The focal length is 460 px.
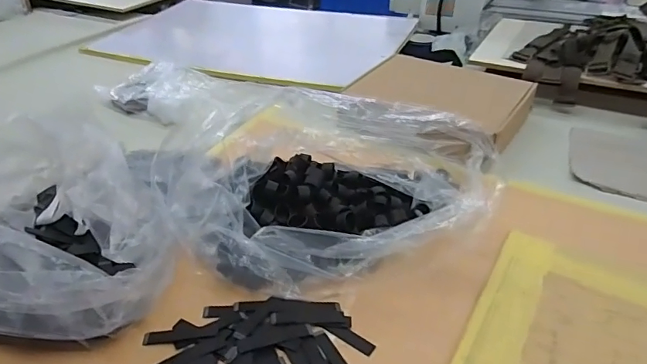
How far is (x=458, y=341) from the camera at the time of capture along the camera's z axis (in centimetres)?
57.7

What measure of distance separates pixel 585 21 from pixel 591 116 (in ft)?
1.403

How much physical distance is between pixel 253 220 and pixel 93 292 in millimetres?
212

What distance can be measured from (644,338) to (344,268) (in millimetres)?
346

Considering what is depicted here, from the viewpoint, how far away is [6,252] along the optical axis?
1.789 ft

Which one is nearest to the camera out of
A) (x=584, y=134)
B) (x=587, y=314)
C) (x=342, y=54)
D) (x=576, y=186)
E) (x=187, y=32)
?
(x=587, y=314)

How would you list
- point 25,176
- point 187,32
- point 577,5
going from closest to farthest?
1. point 25,176
2. point 577,5
3. point 187,32

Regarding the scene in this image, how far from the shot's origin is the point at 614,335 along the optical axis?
1.934ft

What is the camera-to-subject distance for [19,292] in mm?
487

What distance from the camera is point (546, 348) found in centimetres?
58.2

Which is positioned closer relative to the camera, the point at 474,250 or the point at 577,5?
the point at 474,250

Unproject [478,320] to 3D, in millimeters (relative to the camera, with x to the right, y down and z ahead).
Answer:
(186, 168, 604)

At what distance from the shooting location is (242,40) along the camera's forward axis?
2557mm

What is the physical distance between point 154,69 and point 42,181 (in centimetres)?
49.2

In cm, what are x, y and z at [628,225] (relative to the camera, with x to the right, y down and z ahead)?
(47.7, 6.6, 80.0)

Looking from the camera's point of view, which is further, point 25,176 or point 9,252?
point 25,176

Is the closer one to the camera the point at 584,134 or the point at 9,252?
the point at 9,252

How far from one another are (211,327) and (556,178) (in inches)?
26.30

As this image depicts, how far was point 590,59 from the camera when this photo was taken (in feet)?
3.577

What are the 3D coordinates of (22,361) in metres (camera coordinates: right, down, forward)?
(-0.347, 0.207, 0.509)

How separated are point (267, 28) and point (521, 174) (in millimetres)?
2026

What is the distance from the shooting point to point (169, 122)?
3.425 feet

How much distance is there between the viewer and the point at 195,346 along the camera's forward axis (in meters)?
0.547
